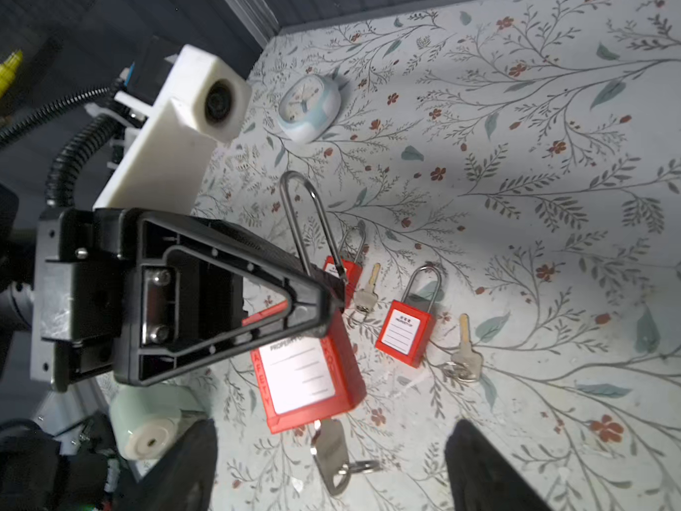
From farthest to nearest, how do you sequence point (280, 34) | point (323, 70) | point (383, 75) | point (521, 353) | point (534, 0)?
point (280, 34) > point (323, 70) > point (383, 75) > point (534, 0) > point (521, 353)

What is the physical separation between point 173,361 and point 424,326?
0.213 metres

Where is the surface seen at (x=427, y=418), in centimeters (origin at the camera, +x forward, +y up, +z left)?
(28.3, -12.6, -7.2)

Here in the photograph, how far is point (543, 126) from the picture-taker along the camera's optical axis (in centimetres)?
32.2

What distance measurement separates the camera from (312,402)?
0.421 feet

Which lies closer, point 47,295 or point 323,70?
point 47,295

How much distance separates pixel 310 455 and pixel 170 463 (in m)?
0.283

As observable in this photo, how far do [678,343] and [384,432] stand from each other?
8.47 inches

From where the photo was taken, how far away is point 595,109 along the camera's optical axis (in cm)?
30.2

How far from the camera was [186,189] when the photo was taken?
17.4cm

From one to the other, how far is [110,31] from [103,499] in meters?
0.669

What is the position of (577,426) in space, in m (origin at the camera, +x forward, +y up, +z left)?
(0.232, -0.108, -0.160)

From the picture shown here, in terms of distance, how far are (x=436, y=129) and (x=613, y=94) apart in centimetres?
15.8

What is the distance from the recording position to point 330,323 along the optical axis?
0.422 ft

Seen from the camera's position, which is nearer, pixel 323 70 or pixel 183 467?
pixel 183 467

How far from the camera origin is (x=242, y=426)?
14.79 inches

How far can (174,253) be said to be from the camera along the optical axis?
0.133 metres

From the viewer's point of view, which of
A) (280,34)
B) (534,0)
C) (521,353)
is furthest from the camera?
(280,34)

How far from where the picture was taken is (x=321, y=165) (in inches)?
18.46

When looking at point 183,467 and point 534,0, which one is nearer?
point 183,467

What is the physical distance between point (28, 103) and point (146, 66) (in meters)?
0.560

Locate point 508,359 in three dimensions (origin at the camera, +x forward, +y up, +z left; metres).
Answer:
(0.268, -0.077, -0.131)

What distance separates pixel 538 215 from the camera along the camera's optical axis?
0.966 feet
